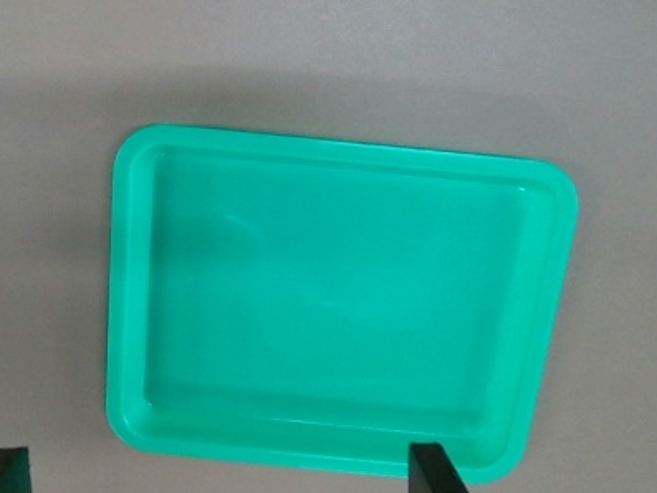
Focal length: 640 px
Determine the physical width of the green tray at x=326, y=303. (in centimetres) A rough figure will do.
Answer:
33 centimetres wide.
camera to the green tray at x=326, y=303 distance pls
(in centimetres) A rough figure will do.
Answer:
Looks like 50 centimetres.
